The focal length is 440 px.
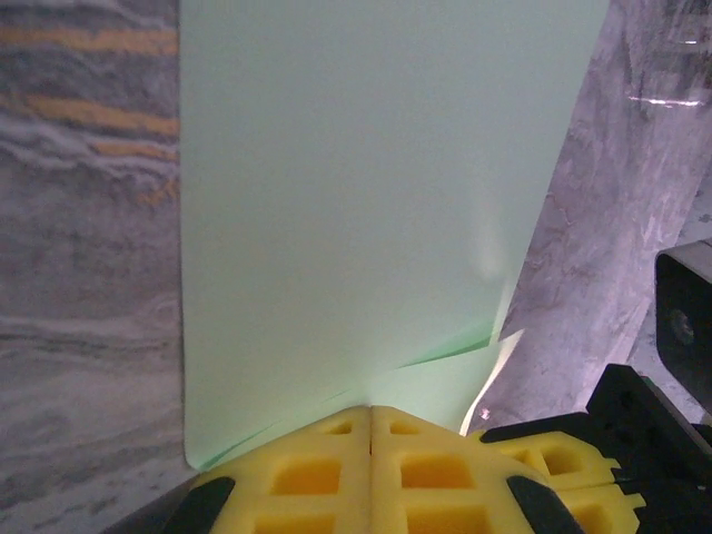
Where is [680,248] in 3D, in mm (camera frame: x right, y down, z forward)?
(85, -5, 115)

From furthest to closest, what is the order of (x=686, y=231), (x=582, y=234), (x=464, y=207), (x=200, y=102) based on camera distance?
(x=686, y=231), (x=582, y=234), (x=464, y=207), (x=200, y=102)

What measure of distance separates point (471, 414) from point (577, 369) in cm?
17.7

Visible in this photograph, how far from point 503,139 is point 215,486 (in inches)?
3.48

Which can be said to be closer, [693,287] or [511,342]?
[693,287]

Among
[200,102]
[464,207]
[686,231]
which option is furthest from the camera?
[686,231]

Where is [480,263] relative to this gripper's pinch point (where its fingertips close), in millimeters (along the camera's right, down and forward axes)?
(29, -36, 18)

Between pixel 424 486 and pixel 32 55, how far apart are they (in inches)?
2.95

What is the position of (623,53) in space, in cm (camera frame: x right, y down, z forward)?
(8.5, -6.9, 14.0)

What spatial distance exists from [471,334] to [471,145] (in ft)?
0.187

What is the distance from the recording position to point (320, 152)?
6.0cm

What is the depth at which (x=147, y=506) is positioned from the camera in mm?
59

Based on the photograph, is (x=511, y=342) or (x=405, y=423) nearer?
(x=405, y=423)

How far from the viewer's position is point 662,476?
0.124 metres

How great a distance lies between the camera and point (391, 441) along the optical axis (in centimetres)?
7.3

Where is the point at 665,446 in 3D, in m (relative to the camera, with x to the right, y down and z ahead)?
(0.092, 0.054, 0.130)

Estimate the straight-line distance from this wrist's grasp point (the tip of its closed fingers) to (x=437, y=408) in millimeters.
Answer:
37

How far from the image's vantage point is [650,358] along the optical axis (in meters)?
0.607

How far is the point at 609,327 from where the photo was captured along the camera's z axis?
0.331m

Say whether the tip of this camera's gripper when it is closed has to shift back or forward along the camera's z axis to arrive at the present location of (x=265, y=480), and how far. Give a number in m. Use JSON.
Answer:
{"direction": "back", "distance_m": 0.029}

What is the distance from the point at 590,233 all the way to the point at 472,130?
0.416 feet

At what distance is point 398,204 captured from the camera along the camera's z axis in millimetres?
78

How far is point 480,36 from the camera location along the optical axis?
3.09 inches

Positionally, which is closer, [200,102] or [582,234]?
[200,102]

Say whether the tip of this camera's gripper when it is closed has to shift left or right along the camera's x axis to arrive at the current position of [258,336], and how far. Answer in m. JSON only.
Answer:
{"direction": "left", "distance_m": 0.016}

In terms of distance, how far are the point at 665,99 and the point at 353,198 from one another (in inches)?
8.47

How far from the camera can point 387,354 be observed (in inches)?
3.67
